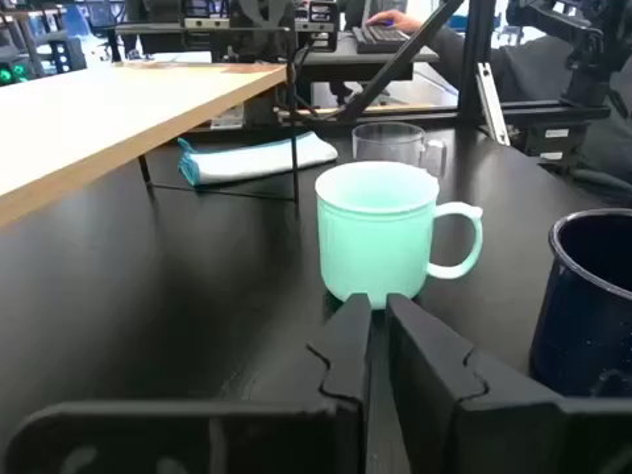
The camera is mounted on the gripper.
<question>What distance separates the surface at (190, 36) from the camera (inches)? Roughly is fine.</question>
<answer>20 in</answer>
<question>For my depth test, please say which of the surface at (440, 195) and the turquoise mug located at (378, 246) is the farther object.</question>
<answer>The surface at (440, 195)</answer>
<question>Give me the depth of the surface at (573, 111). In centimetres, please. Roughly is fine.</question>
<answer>74 cm</answer>
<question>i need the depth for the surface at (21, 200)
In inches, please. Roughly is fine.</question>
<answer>7 in</answer>
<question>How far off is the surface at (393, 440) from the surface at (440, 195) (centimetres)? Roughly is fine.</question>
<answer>32 cm</answer>
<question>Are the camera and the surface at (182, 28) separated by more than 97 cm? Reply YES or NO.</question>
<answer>NO</answer>
